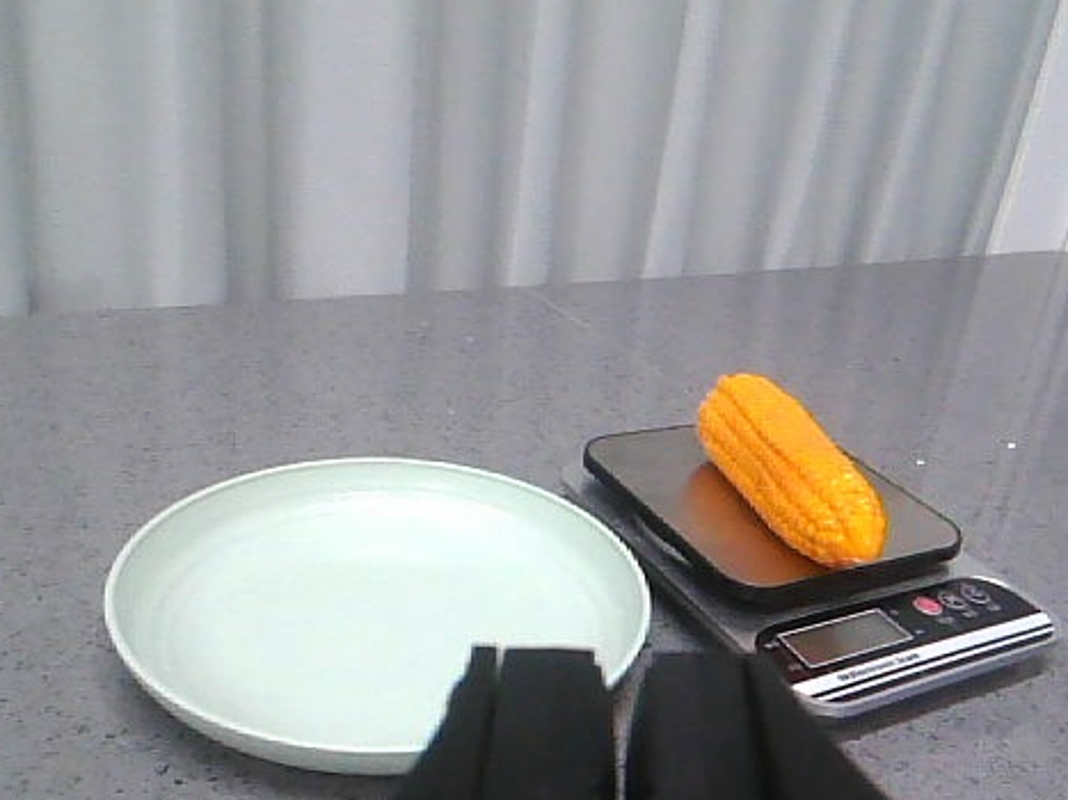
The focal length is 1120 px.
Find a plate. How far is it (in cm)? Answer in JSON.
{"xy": [303, 606], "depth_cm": 44.0}
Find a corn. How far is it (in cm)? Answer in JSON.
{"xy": [767, 442], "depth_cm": 49.0}
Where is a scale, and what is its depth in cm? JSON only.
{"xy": [879, 634], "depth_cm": 44.6}
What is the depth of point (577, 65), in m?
0.801
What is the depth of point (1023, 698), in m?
0.452
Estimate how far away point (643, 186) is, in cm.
86.8
